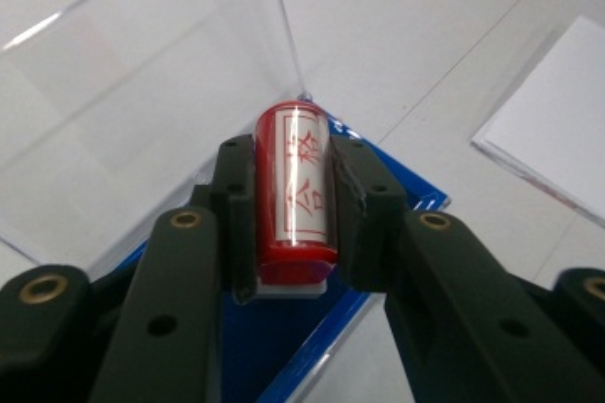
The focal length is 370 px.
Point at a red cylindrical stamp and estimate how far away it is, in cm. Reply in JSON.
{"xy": [293, 167], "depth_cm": 10.2}
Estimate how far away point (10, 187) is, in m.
0.182
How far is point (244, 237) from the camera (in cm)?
8.7
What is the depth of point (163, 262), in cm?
6.6
